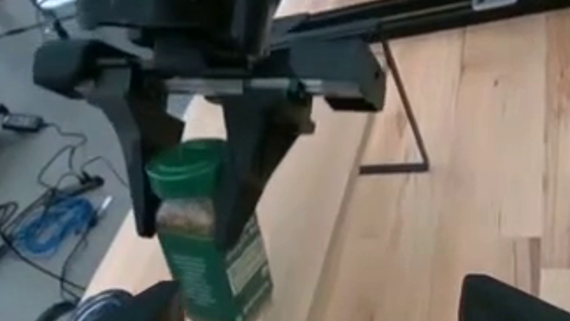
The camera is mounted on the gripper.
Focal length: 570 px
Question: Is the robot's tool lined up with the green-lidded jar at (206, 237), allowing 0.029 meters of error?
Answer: no

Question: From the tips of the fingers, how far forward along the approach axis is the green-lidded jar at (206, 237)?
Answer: 0.166 meters from the fingertips.

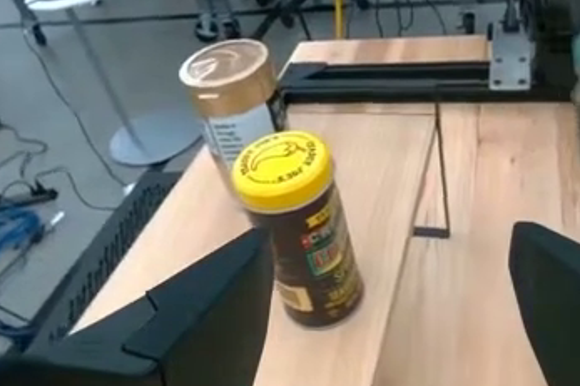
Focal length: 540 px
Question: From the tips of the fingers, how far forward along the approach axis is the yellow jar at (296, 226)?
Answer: 0.135 meters from the fingertips.

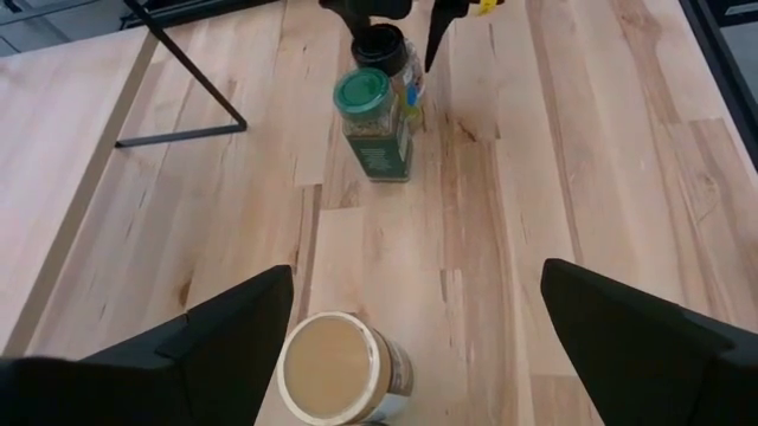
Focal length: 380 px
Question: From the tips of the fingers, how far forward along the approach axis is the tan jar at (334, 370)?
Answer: 0.065 meters from the fingertips.

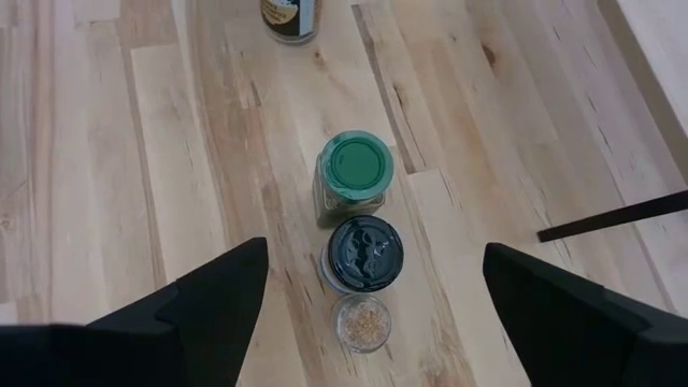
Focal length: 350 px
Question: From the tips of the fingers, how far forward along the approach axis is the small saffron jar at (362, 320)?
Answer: 0.093 meters from the fingertips.

